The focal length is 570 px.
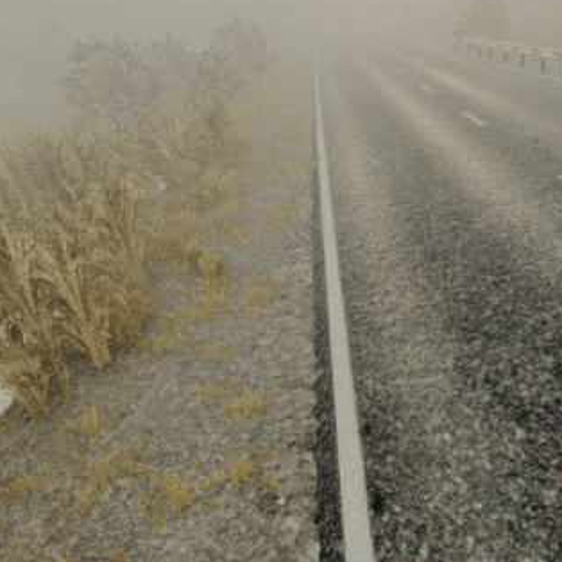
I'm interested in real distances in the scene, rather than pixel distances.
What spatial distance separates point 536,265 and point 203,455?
3.90 m

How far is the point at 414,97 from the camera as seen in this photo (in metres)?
16.8

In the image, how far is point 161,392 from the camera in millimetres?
5782

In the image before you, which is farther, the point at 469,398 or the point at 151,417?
the point at 151,417

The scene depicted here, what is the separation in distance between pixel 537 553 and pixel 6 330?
5.52m

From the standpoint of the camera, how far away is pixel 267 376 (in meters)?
5.68

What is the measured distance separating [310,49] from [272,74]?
21369mm

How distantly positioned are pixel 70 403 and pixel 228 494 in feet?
7.36

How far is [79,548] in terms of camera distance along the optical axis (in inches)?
170

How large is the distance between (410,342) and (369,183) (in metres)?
5.14

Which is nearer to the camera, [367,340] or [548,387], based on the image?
[548,387]

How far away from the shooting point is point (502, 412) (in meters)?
4.31

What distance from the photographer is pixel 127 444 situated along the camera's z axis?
5.19 m

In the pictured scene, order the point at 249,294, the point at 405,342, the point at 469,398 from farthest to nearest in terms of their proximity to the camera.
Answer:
the point at 249,294 → the point at 405,342 → the point at 469,398

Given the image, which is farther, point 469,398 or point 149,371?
point 149,371

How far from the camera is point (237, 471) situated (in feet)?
14.7

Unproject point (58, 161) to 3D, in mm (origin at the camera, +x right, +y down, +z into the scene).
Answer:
(-4682, -2585, 12128)

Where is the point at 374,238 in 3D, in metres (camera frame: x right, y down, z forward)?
(1.29, -0.61, 7.70)

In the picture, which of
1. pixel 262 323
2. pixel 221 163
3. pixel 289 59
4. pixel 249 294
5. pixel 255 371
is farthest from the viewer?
pixel 289 59

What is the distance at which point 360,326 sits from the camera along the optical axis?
5.83m

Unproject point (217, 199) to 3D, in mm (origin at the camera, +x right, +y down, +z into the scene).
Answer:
(-1247, -1693, 11433)
